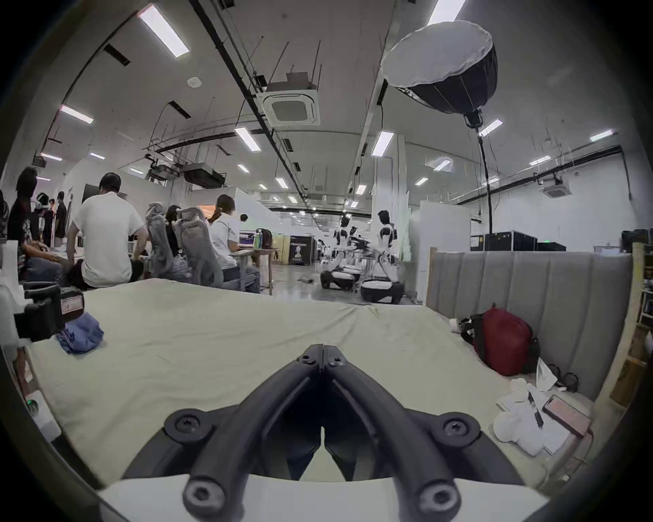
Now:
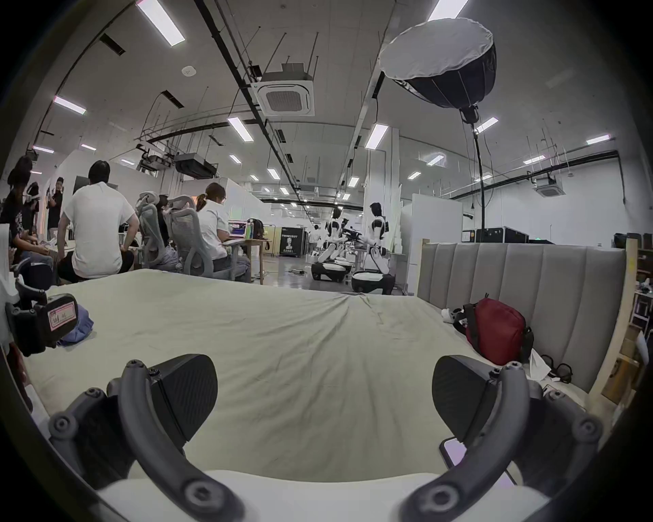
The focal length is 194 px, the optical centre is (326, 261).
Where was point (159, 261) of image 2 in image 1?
[167, 270]
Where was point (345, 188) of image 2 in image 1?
[353, 195]
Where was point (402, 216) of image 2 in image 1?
[410, 223]
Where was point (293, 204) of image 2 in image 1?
[301, 212]
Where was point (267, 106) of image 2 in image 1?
[273, 116]
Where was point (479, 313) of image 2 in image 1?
[486, 324]
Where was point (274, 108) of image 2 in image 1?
[280, 117]
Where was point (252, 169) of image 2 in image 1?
[261, 178]
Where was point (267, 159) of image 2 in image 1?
[275, 168]
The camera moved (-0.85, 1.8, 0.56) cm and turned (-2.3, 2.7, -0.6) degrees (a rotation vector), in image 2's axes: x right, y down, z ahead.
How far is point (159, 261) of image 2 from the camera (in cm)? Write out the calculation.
In image 1: (167, 270)
Lens distortion: too large to triangulate
Depth ≈ 139.8 cm
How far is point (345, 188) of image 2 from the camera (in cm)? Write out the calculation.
In image 1: (353, 195)
Lens distortion: small
With the camera's turn undone = (353, 195) rotated by (2.3, -2.7, 0.6) degrees = (345, 187)
Shift in y = 187 − 188 = -1 px, too small to triangulate
Depth ≈ 785.9 cm
